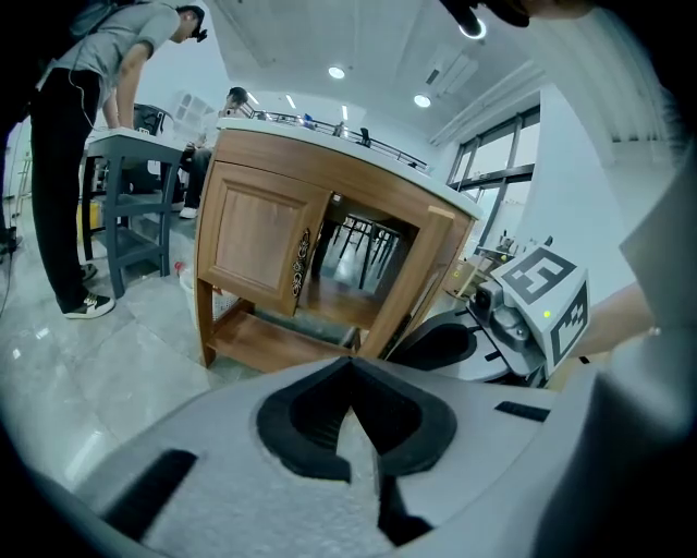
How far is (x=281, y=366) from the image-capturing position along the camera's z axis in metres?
0.507

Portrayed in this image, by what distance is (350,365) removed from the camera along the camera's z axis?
0.096 m

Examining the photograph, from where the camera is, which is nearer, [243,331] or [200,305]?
[200,305]

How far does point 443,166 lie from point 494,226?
11.690 ft

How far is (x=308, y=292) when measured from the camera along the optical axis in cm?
45.5

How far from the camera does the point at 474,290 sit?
195.9cm

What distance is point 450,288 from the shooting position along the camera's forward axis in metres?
2.045

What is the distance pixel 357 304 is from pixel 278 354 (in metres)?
0.355

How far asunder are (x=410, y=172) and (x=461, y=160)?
6309 millimetres

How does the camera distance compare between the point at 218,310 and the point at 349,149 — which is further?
the point at 218,310

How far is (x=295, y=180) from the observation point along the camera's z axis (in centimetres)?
27.5

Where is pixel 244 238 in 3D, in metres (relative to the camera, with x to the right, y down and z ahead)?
(-0.222, -0.080, 0.315)

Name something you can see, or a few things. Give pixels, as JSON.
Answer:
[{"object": "person", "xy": [76, 132]}, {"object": "table", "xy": [121, 176]}]

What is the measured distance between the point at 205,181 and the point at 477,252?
3.923 meters

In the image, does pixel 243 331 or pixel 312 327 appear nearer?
pixel 243 331

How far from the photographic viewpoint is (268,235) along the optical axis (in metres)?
0.314

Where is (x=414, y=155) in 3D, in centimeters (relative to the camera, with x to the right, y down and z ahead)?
(238.8, -431.5, 488.1)

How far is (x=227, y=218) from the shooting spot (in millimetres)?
301
